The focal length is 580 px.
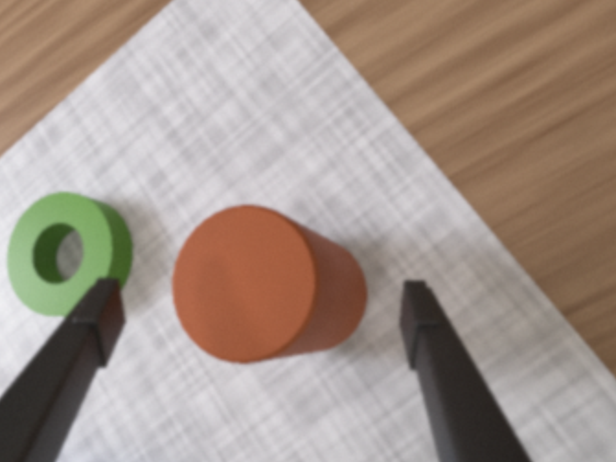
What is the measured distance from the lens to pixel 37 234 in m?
0.30

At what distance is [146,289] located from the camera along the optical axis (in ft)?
0.99

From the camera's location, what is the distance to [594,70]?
0.844 ft

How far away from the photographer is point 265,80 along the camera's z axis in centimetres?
30.1

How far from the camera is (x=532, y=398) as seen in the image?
24.4 centimetres

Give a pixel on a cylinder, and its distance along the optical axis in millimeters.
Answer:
[265,288], 193 millimeters

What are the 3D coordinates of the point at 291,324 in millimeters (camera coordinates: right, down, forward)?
(-5, 30, 189)

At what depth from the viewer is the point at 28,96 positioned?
34.5cm

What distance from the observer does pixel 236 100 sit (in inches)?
11.99

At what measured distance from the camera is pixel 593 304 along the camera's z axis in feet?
0.80

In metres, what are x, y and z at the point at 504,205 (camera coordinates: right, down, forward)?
(0.087, -0.011, 0.259)
